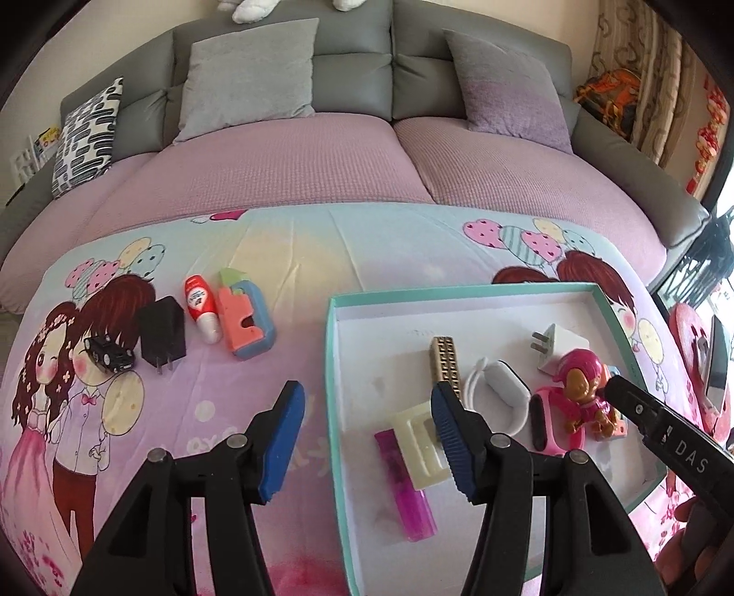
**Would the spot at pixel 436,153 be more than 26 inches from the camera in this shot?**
No

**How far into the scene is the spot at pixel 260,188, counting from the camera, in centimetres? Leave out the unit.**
38

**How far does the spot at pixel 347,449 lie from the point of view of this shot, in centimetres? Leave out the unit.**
18

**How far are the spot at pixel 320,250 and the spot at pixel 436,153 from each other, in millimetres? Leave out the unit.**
400

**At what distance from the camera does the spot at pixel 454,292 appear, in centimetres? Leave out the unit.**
23

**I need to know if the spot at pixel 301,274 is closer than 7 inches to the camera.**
No

